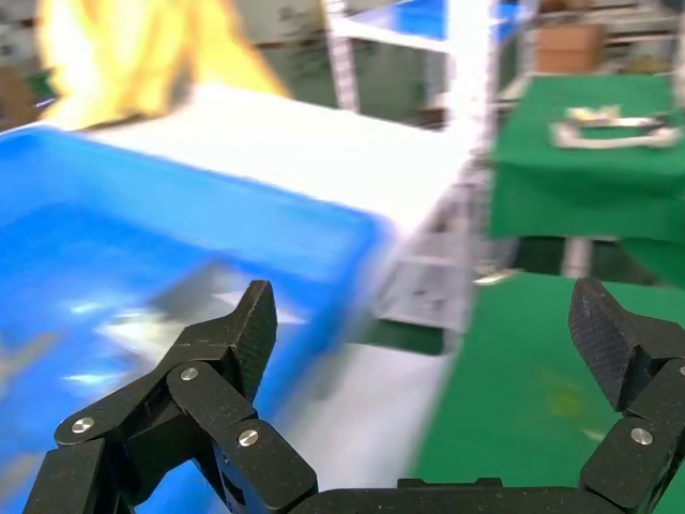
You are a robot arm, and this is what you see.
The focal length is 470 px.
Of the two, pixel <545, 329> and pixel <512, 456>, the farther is pixel <545, 329>.
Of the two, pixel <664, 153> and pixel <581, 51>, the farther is pixel <581, 51>.
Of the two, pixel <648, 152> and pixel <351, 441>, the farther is pixel <648, 152>.
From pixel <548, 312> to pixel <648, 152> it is 18.7 inches.
